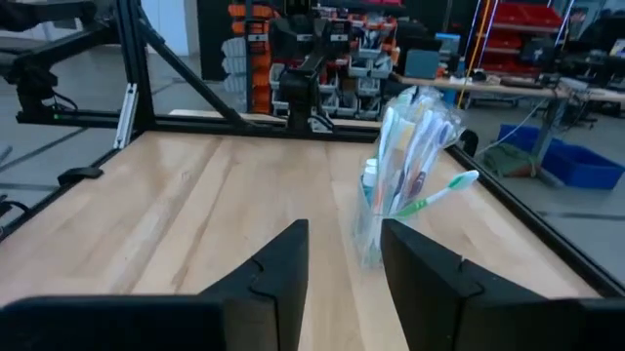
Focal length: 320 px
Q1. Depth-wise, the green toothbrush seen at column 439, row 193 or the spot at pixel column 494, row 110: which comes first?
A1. The green toothbrush seen at column 439, row 193, by the look of it.

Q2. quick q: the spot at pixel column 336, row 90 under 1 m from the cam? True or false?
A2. False

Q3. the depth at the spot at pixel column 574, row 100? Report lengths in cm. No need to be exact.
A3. 228 cm from the camera.

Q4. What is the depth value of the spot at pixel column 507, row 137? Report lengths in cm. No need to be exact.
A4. Depth: 298 cm.

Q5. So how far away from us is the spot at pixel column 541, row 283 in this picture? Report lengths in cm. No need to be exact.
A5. Approximately 38 cm.

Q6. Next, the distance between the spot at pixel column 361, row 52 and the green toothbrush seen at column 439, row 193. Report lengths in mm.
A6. I get 2048 mm.

